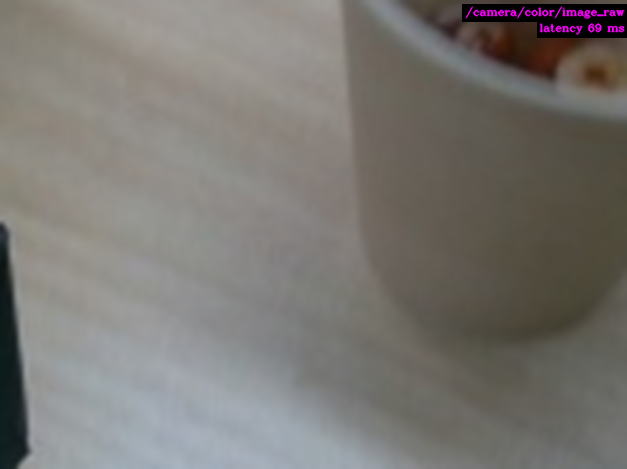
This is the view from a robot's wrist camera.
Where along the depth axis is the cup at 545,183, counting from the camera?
I'd say 13.9 cm.
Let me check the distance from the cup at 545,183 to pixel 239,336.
Estimated: 7.3 cm.
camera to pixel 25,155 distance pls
Somewhere near 20.9 cm.
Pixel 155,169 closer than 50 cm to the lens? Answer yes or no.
Yes
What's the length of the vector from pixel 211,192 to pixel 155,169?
Straight line: 1.3 cm.
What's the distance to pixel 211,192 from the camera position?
About 20.5 cm.
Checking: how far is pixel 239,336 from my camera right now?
The depth is 18.9 cm.
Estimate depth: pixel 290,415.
The depth is 18.1 cm.
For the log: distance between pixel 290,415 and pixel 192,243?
It comes to 4.0 cm.
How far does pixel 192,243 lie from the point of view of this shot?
It's about 19.9 cm away.
